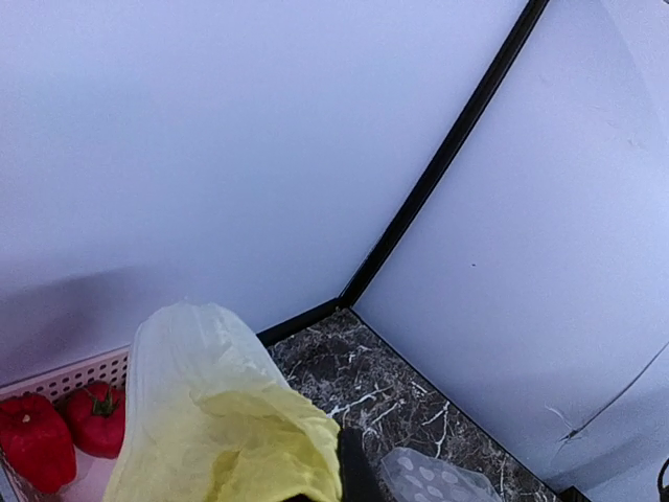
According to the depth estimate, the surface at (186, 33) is 187 millimetres from the camera.
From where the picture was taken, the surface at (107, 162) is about 204 millimetres away.
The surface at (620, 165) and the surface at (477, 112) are 296 millimetres apart.
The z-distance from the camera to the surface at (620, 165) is 484 millimetres.
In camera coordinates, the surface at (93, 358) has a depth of 293 millimetres.
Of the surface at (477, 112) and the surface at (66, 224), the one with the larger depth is the surface at (477, 112).
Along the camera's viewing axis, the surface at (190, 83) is 216 millimetres out.
